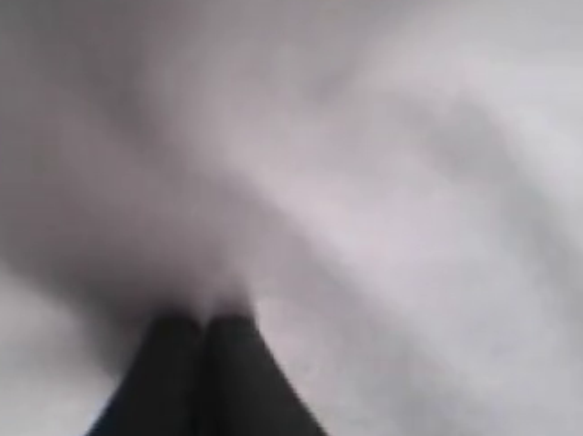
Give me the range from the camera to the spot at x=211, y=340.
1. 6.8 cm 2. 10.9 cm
2. 10.9 cm
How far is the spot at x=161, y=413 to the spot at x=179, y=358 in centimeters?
1.3 cm.
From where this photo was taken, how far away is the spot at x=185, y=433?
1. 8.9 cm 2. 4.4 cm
1. 8.9 cm
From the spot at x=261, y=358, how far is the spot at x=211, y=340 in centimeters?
0.8 cm.
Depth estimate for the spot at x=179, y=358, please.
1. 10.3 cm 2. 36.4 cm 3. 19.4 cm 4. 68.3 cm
1. 10.3 cm
